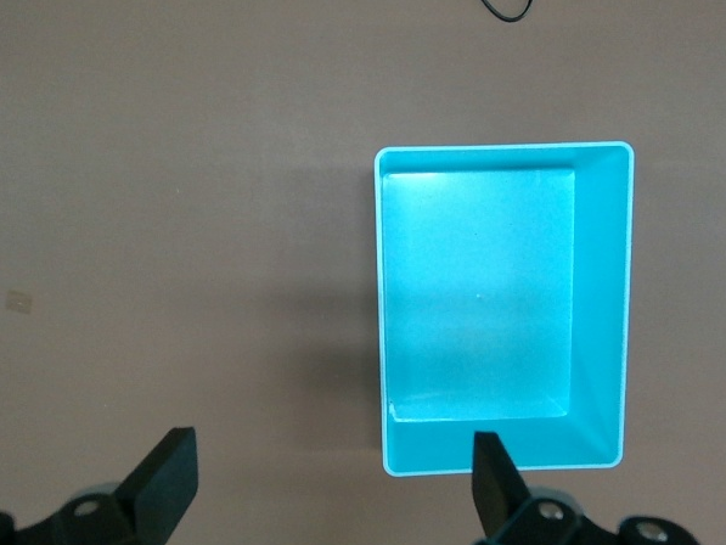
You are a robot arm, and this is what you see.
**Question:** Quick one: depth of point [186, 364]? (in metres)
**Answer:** 0.557

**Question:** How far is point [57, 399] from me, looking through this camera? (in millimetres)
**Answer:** 563

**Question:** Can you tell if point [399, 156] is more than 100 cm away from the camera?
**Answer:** nope

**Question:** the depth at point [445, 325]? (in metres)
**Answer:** 0.551

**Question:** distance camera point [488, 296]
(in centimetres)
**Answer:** 54.7

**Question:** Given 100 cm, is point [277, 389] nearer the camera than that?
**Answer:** yep

